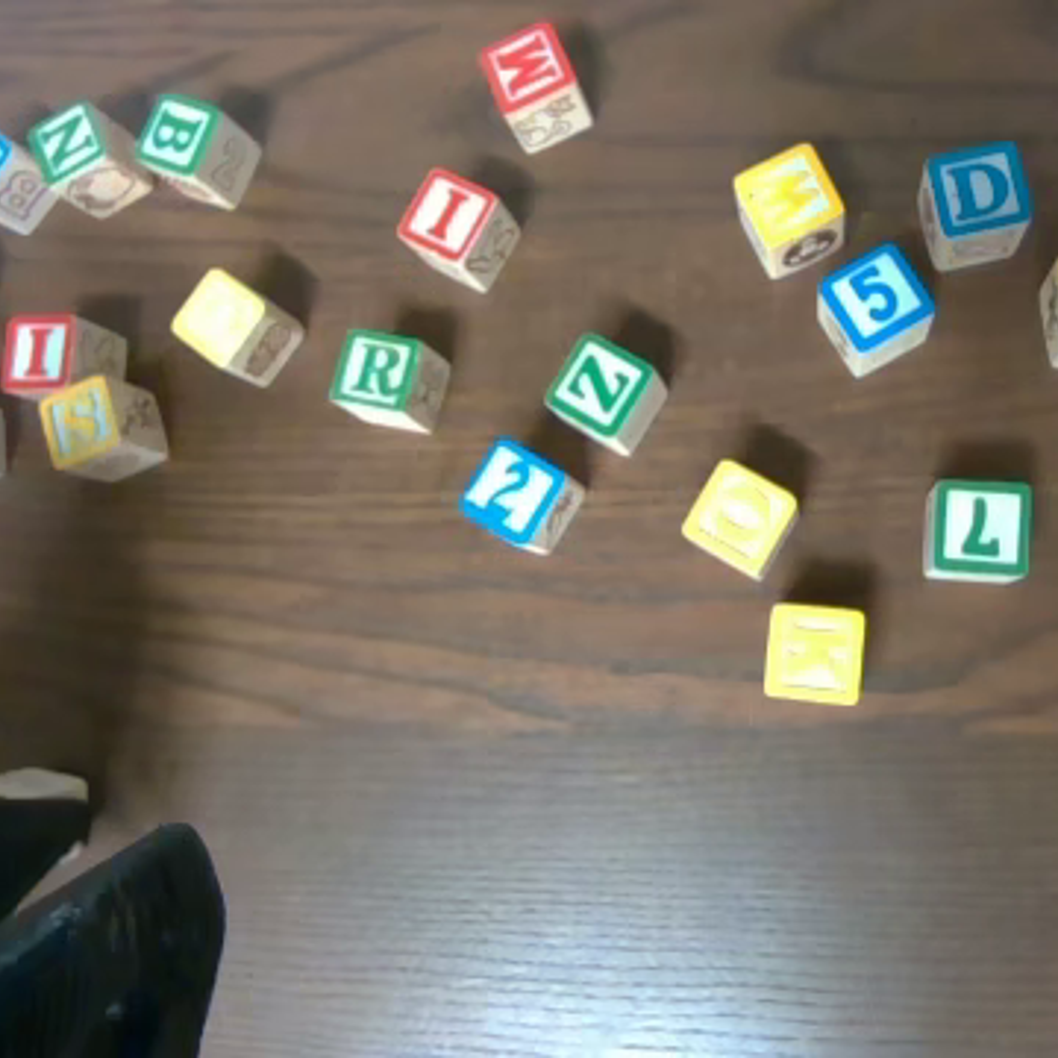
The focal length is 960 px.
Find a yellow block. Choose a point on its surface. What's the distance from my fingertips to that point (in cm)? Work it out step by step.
Where the fingertips would meet: pixel (664, 874), depth ≈ 9.5 cm
Yellow block: pixel (815, 633), depth ≈ 31.0 cm
Ahead = object depth - fingertip depth = 31.0 - 9.5 = 21.5 cm
Right of the fingertips ≈ 4.9 cm
Down from the fingertips ≈ 0.1 cm
Total distance = √(ahead² + right² + down²) = √(21.5² + 4.9² + 0.1²) = 22.1 cm
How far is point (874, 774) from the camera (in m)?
0.331
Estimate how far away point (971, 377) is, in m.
0.344
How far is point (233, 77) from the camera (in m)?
0.408
